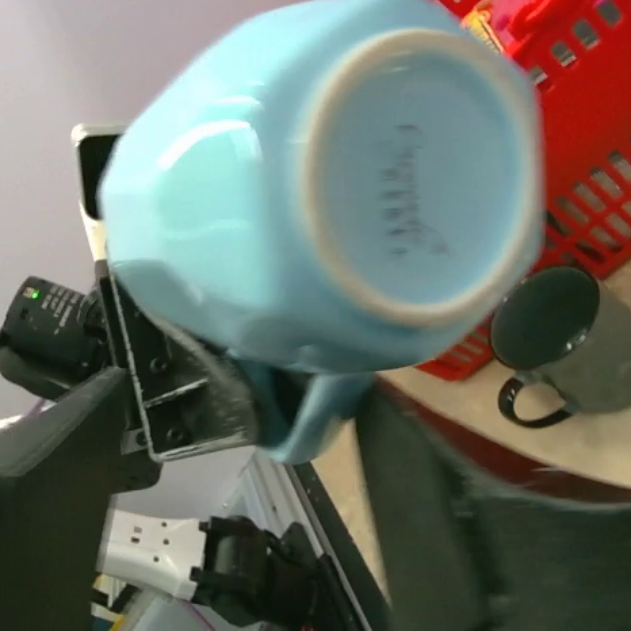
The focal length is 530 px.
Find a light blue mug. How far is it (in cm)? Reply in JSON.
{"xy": [320, 203], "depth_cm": 7.7}
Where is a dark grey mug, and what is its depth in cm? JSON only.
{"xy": [593, 363], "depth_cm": 36.6}
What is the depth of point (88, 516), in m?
0.10
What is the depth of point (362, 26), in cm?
8.0
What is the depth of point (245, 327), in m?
0.10
